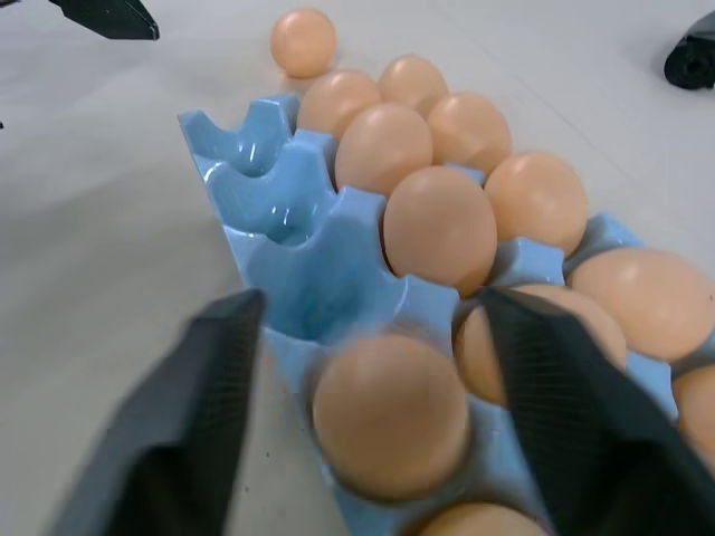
The light blue moulded egg carton at [292, 262] has a depth from the camera of 155 mm.
Of point [324, 147] and point [491, 208], the lower depth value goes to point [491, 208].
Between point [363, 377] and point [273, 283], the one lying at greater depth is point [273, 283].
In camera coordinates, point [234, 455] has a depth of 77 mm.
distance from the smooth tan-orange egg at [391, 415] to point [491, 208] is roughly 85 mm
Looking through the camera, the smooth tan-orange egg at [391, 415] is about 99 mm away.
